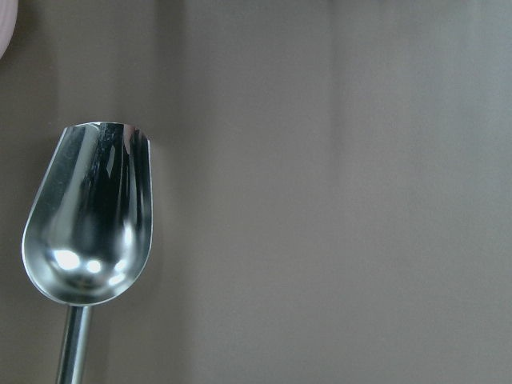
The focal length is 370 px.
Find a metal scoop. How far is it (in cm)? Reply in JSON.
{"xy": [90, 227], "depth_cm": 29.2}
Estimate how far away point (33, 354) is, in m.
0.329
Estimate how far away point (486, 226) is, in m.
0.337
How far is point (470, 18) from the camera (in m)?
0.329
